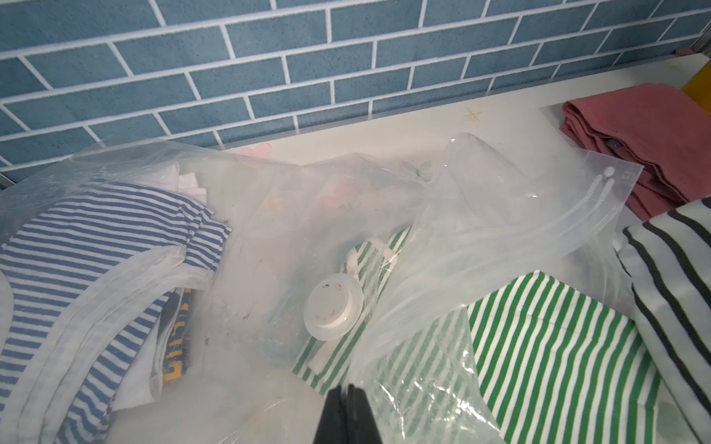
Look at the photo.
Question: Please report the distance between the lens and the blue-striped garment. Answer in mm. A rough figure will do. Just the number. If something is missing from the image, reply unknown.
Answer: 266

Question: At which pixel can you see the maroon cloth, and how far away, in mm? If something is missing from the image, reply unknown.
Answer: column 658, row 146, 342 millimetres

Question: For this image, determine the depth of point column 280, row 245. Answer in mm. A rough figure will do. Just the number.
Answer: 304

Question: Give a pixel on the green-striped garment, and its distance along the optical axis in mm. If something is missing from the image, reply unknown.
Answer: column 553, row 334, 233 millimetres

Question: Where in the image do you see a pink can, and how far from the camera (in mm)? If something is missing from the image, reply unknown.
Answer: unknown

